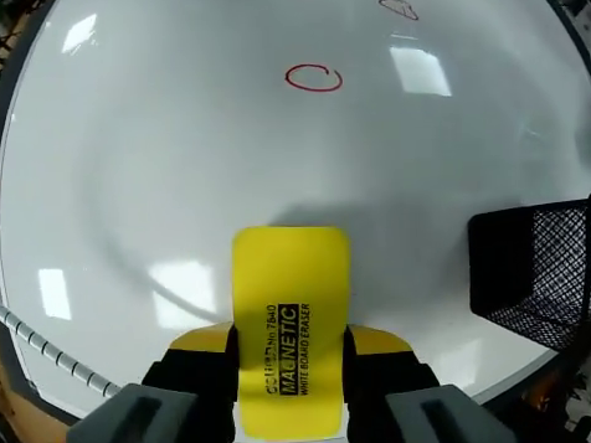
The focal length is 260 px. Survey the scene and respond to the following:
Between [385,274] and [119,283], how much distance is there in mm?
172

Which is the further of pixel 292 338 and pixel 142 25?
pixel 142 25

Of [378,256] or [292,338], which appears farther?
[378,256]

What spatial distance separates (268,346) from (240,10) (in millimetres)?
225

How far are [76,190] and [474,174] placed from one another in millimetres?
293

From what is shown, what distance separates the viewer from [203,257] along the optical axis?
0.147 m

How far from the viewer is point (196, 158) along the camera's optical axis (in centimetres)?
14.8

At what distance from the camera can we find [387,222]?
0.148 metres

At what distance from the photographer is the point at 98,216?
0.481 ft

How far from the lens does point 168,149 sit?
5.85 inches

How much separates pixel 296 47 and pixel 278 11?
0.141 feet

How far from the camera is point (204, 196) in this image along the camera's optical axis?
5.82 inches

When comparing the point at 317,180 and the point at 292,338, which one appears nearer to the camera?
the point at 292,338

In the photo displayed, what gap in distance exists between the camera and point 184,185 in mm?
148

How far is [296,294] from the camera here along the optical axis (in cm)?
9.7

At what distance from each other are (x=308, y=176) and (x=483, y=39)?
0.231 m

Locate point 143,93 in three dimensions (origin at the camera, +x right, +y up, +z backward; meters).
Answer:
(-0.110, 0.092, -0.150)

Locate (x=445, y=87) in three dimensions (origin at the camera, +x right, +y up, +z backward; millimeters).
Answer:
(112, 98, -152)

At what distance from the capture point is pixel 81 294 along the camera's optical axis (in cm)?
14.4

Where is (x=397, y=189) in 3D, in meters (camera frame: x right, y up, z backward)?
(0.062, 0.019, -0.149)

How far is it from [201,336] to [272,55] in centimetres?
17.0
